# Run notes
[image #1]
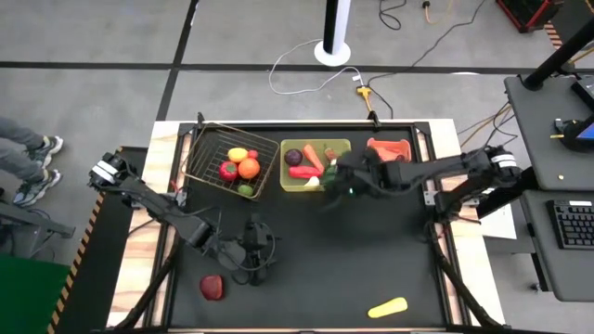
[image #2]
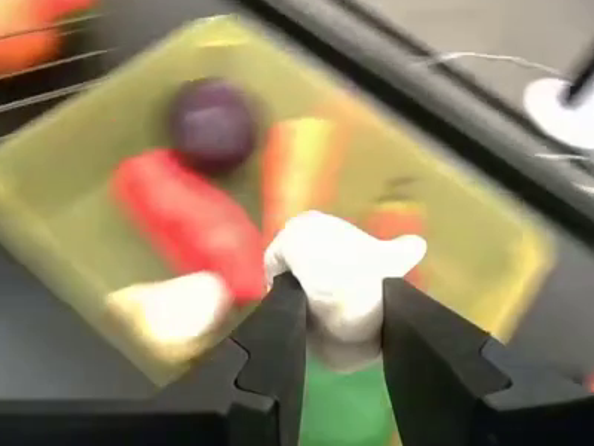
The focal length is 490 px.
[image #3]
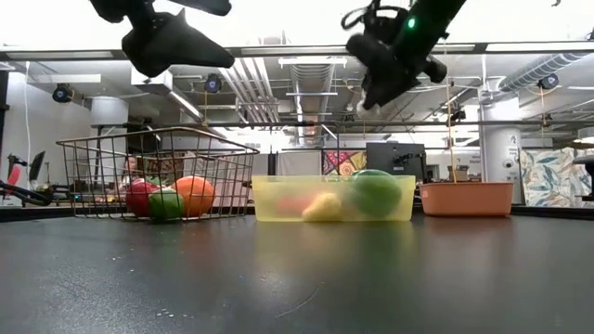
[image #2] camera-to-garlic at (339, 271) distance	10.4 cm
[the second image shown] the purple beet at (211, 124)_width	5.8 cm
